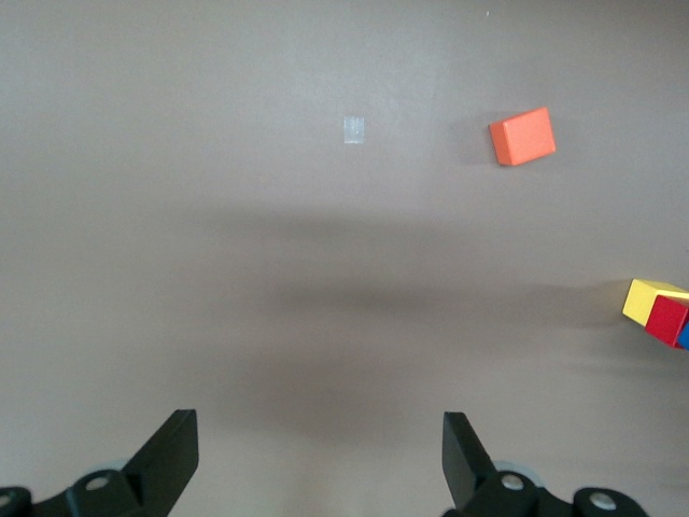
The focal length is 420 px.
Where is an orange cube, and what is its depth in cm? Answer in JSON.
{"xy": [522, 137], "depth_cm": 45.2}
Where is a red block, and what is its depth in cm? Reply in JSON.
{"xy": [669, 318], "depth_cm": 46.9}
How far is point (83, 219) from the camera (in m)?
0.524
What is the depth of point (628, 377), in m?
0.577
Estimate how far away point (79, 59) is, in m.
0.473
